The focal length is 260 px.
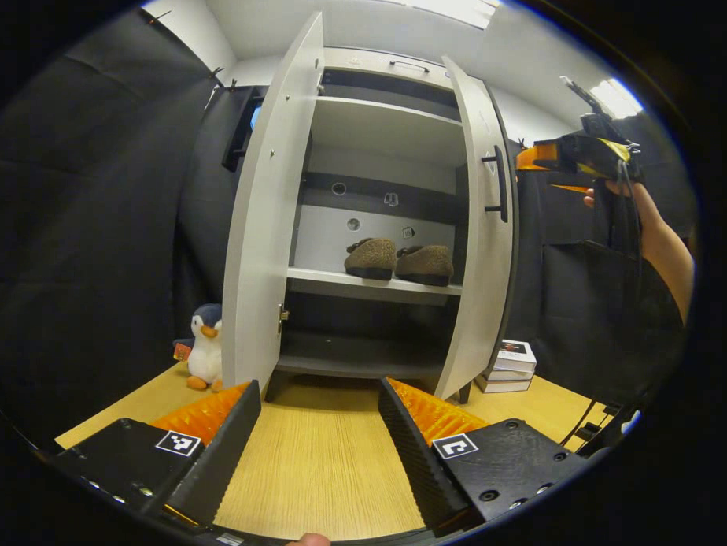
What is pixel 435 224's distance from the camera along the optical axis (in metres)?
0.714

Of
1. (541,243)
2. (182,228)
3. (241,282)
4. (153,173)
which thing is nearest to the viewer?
(241,282)

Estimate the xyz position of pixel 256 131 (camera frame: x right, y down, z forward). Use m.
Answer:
(-0.093, -0.148, 0.182)

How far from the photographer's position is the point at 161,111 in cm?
43.9

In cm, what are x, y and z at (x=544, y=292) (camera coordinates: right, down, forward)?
(99.7, 11.7, 110.9)

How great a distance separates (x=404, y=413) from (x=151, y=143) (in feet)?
2.997

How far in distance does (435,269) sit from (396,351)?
0.287 m

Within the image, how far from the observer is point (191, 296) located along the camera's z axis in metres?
0.778

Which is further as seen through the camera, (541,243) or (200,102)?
(541,243)

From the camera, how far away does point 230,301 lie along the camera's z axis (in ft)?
0.628

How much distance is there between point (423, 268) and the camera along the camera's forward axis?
458 millimetres

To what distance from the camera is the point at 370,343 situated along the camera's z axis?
646 mm

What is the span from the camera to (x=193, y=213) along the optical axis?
731mm

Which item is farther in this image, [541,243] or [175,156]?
[541,243]

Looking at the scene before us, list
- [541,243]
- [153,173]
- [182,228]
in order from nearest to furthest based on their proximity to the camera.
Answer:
1. [153,173]
2. [182,228]
3. [541,243]

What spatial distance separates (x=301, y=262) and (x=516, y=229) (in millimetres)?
573

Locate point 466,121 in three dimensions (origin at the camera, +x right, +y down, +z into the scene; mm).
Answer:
(187, -287, 329)

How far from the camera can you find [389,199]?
2.270 feet

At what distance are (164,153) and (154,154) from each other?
0.055m

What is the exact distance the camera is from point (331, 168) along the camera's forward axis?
663 millimetres

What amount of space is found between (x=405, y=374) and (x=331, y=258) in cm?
40.2

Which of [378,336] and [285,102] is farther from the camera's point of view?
[378,336]

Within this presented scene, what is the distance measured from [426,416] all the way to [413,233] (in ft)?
2.163
